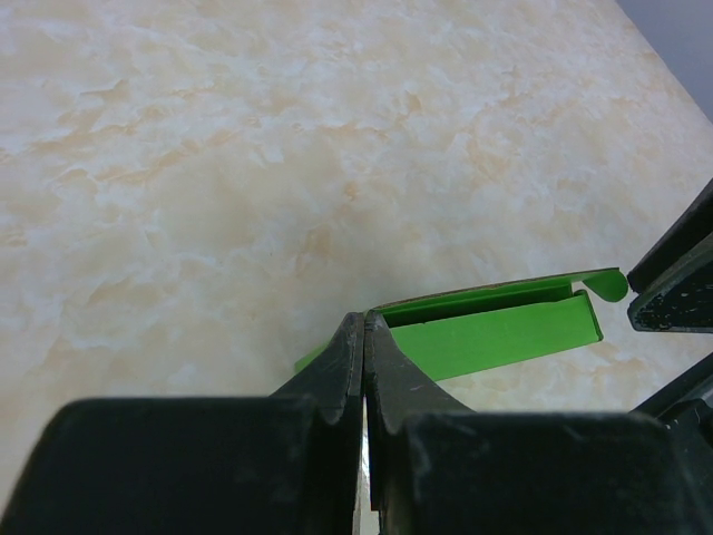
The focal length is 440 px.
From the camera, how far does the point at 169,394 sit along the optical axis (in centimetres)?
20.4

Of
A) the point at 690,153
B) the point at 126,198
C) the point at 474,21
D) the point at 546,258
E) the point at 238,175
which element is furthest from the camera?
the point at 690,153

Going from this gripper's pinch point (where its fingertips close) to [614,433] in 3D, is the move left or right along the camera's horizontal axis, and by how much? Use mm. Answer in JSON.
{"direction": "right", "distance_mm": 18}

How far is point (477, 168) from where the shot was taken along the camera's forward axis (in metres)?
0.344

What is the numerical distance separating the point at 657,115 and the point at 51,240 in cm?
58.6

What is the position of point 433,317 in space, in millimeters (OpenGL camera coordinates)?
(29, -19, -173)

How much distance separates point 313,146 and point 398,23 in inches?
7.01

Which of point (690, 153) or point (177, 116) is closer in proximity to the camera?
point (177, 116)

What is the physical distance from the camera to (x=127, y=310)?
21.2 cm

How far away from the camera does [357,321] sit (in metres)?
0.135

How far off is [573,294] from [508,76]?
29.3 centimetres

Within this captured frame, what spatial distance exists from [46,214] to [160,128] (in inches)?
3.19

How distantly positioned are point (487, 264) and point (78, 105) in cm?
27.4

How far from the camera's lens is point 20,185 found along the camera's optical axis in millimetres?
219

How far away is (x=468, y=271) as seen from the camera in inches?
11.71

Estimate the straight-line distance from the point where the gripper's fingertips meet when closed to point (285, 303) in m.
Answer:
0.103

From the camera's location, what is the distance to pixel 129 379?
200mm

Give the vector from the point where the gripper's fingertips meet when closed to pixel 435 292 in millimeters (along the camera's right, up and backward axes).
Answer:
(46, 4, -131)

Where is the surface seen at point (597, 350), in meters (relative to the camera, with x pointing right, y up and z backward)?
(0.168, -0.059, -0.309)

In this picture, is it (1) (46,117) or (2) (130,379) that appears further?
(1) (46,117)

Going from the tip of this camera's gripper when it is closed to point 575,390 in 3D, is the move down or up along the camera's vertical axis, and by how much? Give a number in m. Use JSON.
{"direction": "down", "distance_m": 0.062}

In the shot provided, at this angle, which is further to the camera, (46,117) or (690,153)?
(690,153)

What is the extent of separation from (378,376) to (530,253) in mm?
268

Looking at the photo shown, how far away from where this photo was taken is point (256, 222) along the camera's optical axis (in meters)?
0.257

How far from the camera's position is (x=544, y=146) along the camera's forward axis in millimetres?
388

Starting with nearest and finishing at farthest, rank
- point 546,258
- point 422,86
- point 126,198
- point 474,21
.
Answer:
point 126,198 < point 546,258 < point 422,86 < point 474,21

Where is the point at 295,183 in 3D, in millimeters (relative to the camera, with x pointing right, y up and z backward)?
(-42, 54, -278)
